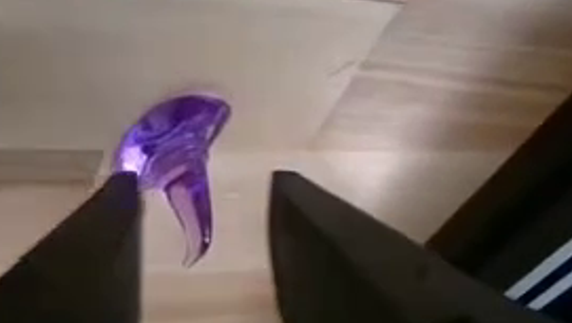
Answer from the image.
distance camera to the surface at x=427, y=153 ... 13.2cm
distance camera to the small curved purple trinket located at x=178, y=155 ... 10.2cm
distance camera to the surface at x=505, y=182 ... 15.1cm
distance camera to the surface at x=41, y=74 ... 8.7cm
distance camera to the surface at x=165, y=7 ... 8.3cm
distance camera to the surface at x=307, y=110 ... 11.0cm
